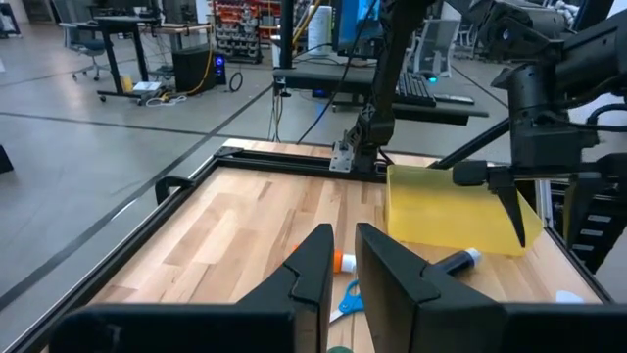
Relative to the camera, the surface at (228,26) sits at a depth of 5428 mm.
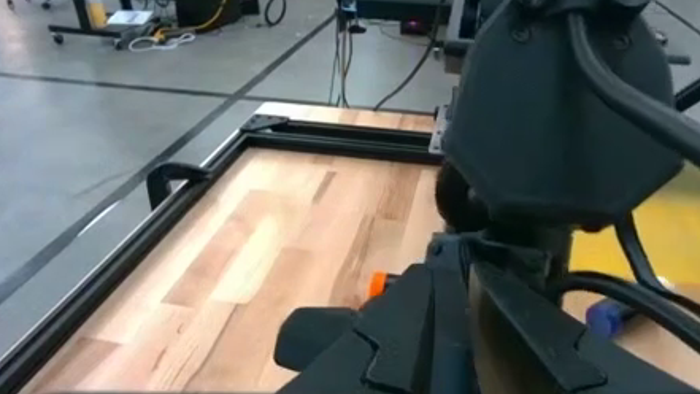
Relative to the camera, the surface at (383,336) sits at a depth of 72 mm.
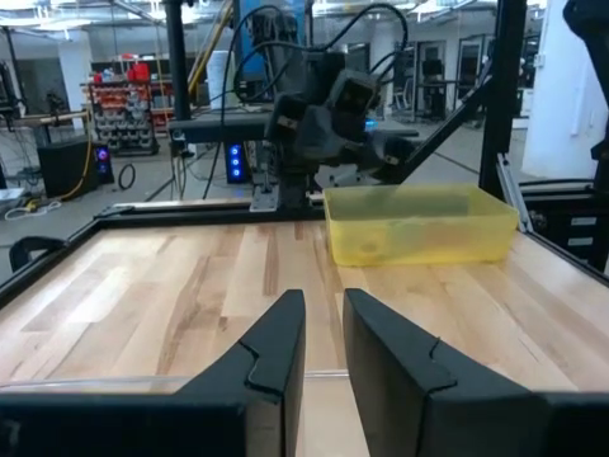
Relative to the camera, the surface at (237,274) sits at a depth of 555 mm.
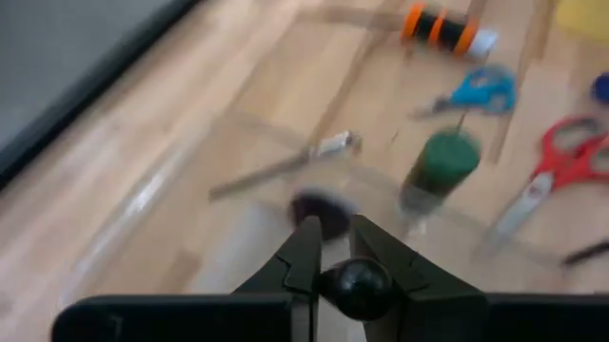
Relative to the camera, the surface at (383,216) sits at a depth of 276 mm.
